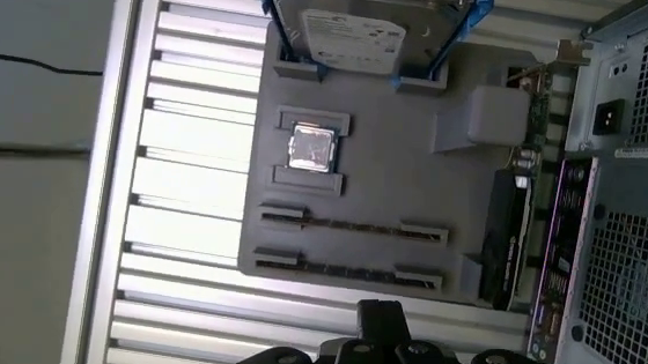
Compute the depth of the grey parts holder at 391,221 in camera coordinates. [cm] about 36.2 centimeters
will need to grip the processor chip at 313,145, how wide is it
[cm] about 3.6 centimeters
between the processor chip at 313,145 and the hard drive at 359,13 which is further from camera the processor chip
